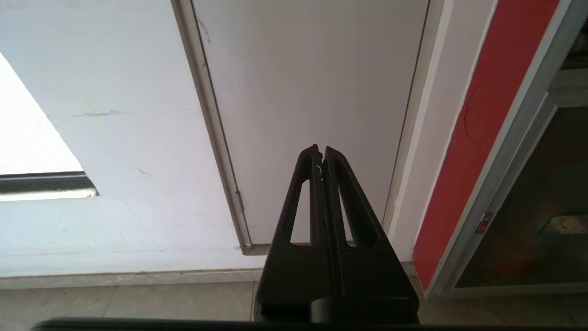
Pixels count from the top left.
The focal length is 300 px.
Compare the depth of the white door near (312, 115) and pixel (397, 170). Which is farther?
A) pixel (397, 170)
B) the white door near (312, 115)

A

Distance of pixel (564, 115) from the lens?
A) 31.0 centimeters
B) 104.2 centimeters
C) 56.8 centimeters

C

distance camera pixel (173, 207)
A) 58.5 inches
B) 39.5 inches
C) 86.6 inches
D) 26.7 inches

B

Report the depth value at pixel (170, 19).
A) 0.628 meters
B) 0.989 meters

A

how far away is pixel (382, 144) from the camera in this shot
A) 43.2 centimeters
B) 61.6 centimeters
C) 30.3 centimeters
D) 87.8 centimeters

D

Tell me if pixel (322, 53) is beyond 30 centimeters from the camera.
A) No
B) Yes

B

